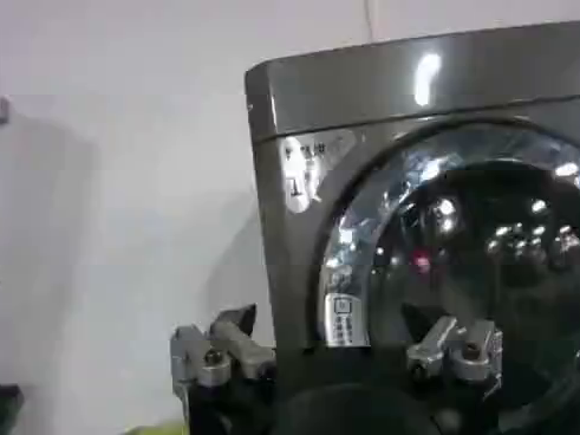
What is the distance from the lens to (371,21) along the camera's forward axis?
156.0cm

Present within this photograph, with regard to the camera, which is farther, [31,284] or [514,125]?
[31,284]

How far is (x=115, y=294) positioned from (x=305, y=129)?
3.572 ft

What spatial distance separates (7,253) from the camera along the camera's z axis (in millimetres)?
1457

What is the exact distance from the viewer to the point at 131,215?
4.791 ft

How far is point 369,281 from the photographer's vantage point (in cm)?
61.3

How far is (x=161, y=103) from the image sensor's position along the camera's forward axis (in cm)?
152.7

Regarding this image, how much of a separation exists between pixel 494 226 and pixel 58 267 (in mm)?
1426

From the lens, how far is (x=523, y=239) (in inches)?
26.03

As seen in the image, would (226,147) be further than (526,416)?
Yes

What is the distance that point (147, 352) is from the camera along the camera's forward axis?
1.379 metres

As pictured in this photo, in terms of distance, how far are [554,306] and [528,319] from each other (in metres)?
0.051

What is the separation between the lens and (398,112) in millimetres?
637

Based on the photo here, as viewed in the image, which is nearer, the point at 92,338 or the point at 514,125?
the point at 514,125

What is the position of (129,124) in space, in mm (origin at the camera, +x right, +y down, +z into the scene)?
(-604, -350, 1518)

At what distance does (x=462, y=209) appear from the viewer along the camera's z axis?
661 millimetres

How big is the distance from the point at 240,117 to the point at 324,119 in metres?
0.926

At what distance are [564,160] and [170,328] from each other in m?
1.259

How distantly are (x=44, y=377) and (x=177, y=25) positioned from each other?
138.3 cm

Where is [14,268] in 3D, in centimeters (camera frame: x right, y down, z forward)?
(-97.9, 18.4, 144.6)

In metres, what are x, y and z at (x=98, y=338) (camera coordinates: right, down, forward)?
(-0.665, 0.423, 1.394)
